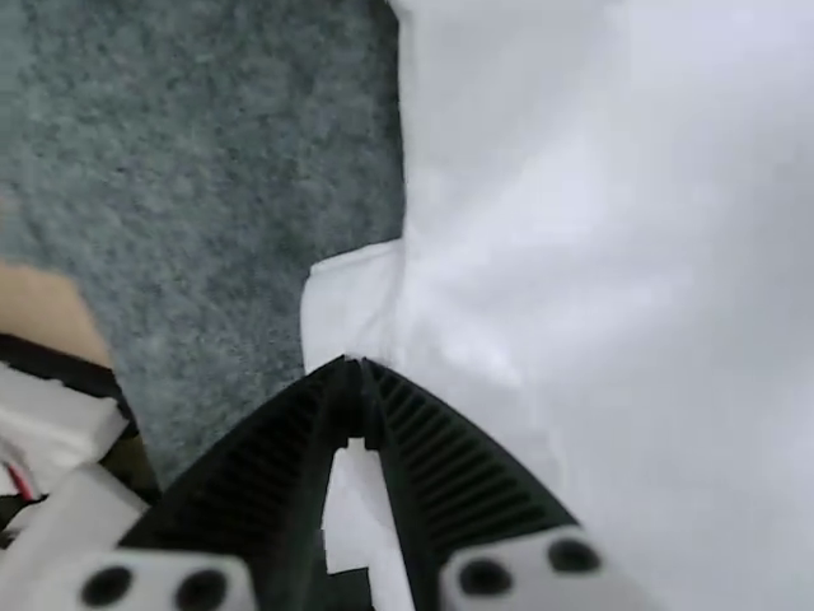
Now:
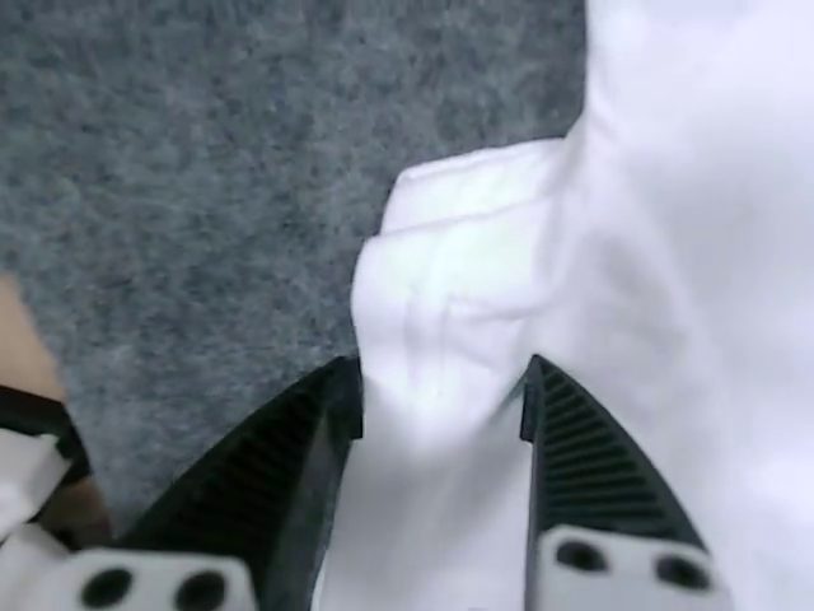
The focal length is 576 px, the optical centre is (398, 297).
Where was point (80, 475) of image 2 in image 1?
[134, 433]
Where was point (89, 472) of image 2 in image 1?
[137, 432]
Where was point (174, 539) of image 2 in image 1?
on the gripper
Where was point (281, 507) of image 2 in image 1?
on the gripper
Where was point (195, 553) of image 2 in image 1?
on the gripper
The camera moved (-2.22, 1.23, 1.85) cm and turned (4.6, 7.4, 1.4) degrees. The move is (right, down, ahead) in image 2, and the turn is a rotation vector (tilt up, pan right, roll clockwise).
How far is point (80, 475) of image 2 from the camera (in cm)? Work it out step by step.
In image 1: (134, 433)
Lens distortion: small
Without the rotation = (134, 433) rotated by (-4.6, -7.4, -1.4) degrees = (34, 503)
Parallax in x = 34 - 80 = -46 px
Pixels from centre = 34 - 398 = -364 px
Depth = (focal length * move right - pixels from centre * move ahead) / parallax = (576 * (-2.22) - (-364) * 1.85) / (-46) = (-1278.72 - (-673.4)) / (-46) = -605.32 / (-46) = 13.2 cm
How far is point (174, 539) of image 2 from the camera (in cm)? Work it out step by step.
In image 1: it moves with the camera, so can't triangulate
Estimated depth ~ 8.2 cm
